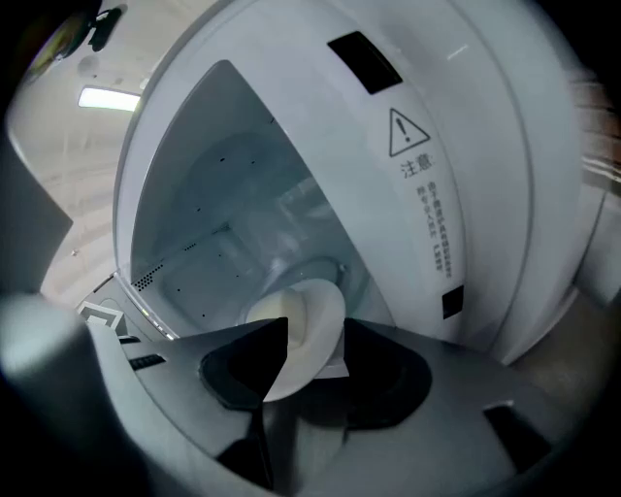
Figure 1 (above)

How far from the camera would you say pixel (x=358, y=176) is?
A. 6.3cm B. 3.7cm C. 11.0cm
B

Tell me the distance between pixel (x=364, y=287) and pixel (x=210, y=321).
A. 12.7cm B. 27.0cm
B

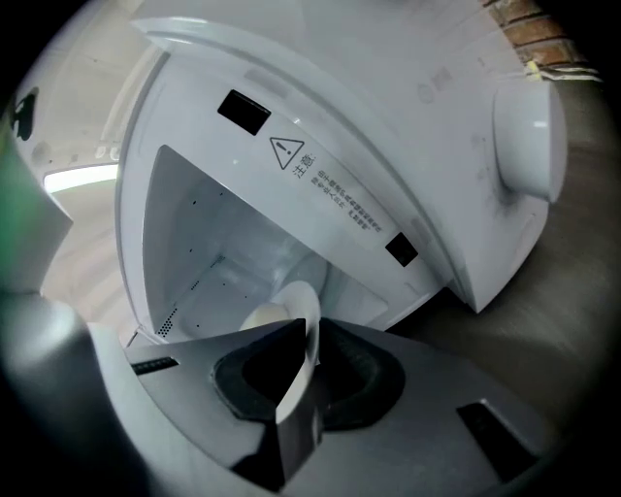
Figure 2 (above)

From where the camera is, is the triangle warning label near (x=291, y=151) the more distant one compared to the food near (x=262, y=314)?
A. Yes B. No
B

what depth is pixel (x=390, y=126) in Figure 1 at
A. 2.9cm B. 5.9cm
A

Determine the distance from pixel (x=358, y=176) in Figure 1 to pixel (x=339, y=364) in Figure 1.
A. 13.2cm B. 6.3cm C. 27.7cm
A

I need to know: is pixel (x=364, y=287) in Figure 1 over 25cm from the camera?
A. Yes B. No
B

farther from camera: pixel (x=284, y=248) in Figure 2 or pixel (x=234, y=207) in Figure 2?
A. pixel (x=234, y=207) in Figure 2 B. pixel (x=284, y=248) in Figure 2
B

